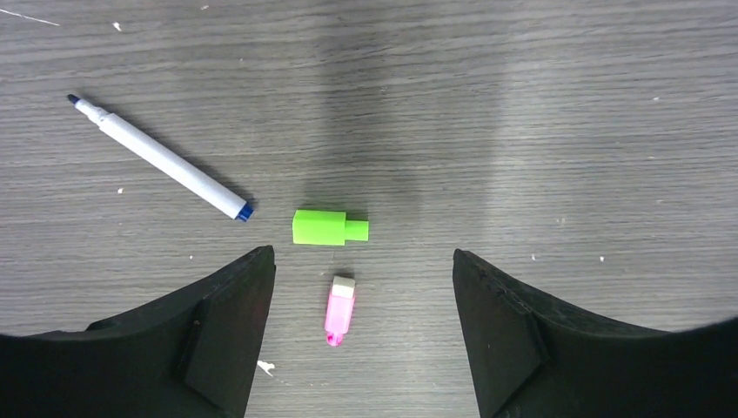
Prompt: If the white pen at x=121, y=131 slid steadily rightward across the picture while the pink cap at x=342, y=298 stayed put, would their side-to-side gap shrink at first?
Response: yes

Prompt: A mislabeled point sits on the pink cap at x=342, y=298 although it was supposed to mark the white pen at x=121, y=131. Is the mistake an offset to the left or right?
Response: right

